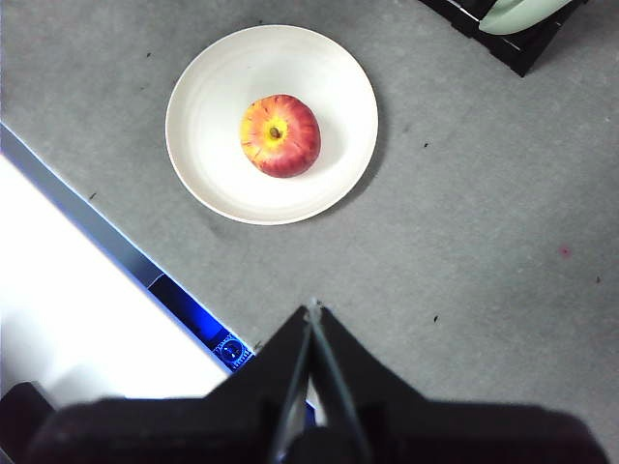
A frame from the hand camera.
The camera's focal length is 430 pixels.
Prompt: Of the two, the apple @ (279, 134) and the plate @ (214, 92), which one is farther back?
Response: I think the plate.

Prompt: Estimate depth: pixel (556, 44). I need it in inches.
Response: About 17.0 inches.

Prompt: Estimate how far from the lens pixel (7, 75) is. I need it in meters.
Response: Roughly 0.458 meters from the viewpoint.

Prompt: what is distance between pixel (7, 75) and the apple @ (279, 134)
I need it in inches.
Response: roughly 12.5 inches

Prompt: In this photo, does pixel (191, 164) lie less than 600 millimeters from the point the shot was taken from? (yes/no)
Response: Yes

